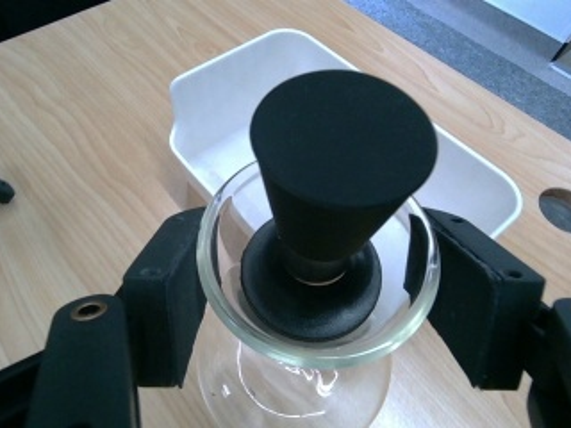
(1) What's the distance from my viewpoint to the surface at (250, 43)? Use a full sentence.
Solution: Relative to the camera, the surface at (250, 43) sits at a depth of 12.3 in.
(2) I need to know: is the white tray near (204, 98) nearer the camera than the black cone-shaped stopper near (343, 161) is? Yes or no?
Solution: No
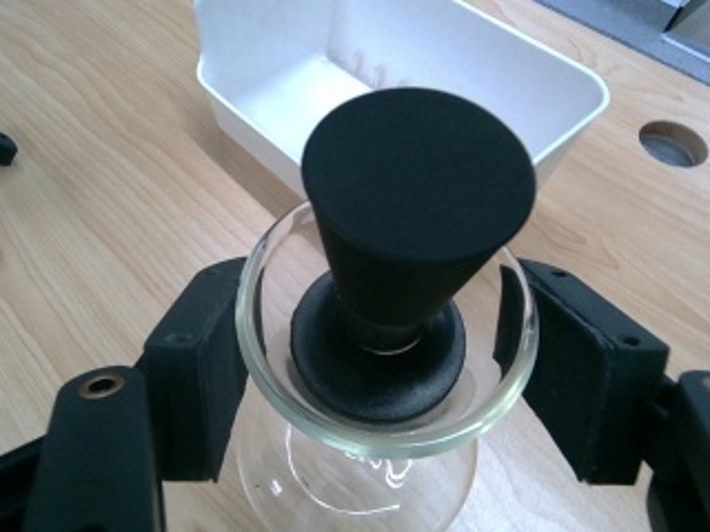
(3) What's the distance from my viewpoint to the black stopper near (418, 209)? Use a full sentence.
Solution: Relative to the camera, the black stopper near (418, 209) sits at a depth of 2.0 in.
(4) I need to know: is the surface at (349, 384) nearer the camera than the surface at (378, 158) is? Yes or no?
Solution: No
